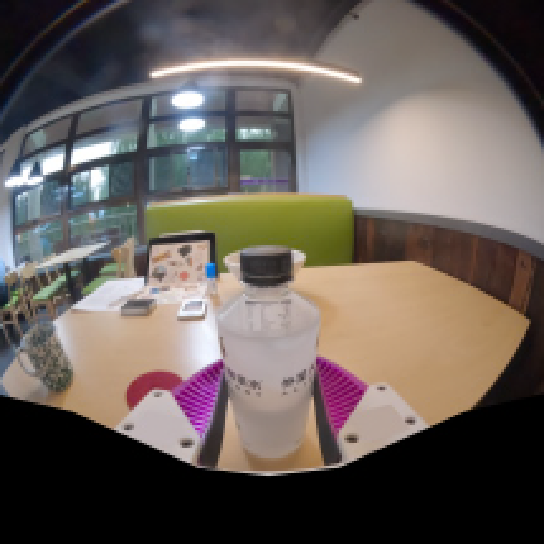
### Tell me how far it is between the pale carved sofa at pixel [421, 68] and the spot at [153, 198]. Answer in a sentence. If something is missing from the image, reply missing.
missing

### which of the spot at [244, 395] and the wooden table at pixel [416, 322] does the camera see from farther away
Answer in a sentence. If something is missing from the image, reply missing.
I'd go with the wooden table at pixel [416, 322].

### Looking at this photo, what's the depth of the green sofa at pixel [251, 231]? Tell me briefly. If something is missing from the image, reply missing.
Roughly 121.9 cm from the viewpoint.

